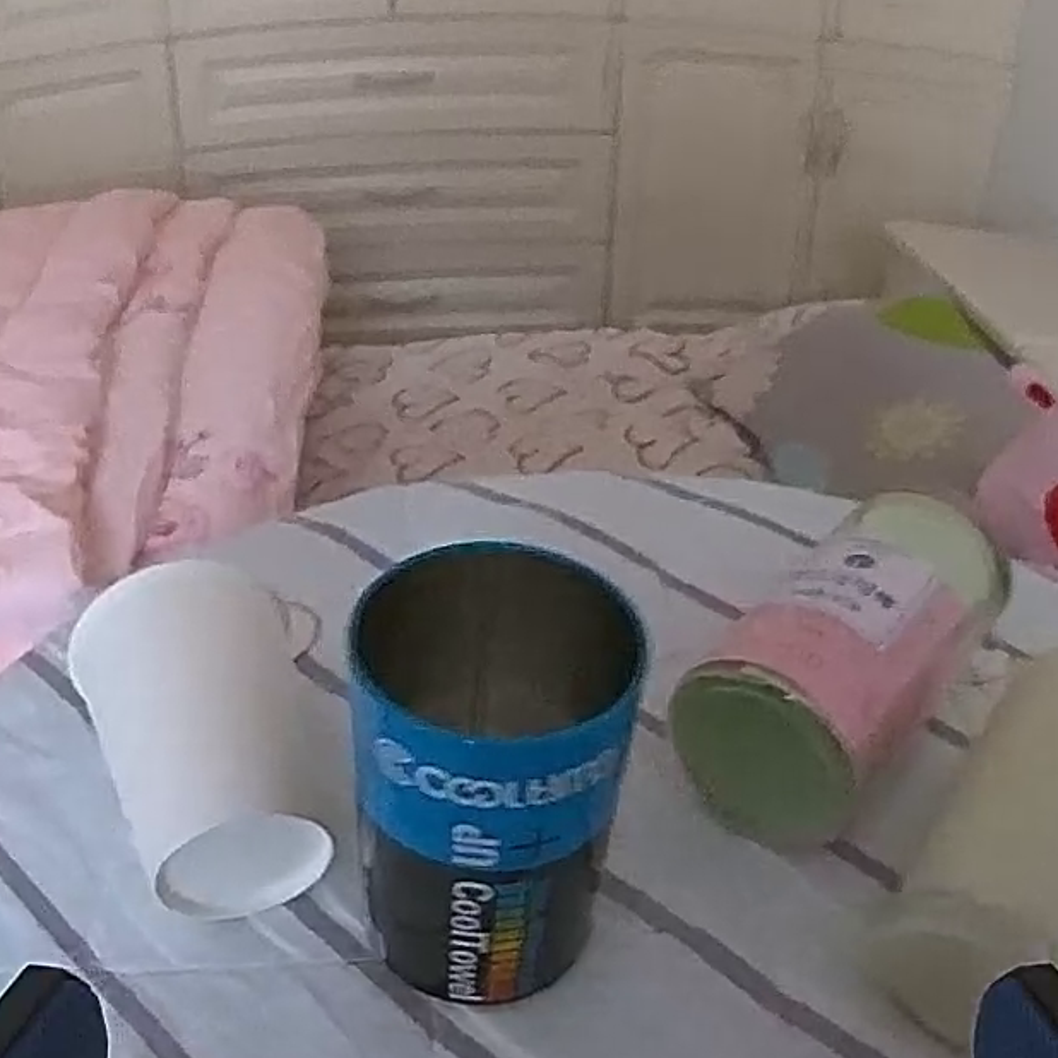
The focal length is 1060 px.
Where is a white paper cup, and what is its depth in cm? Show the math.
Position in the image: (180, 653)
Endpoints: (151, 567), (265, 909)
Size in the image = √((265 - 151)² + (909 - 567)²) = 360 px
Actual size ≈ 10.5 cm
Depth = focal length · actual size / size in the image = 1060 · 10.5 / 360 = 30.9 cm
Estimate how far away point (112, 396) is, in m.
0.937
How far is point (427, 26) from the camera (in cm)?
156.4
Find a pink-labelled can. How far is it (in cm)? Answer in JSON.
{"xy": [827, 677], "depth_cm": 28.4}
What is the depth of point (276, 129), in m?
1.652
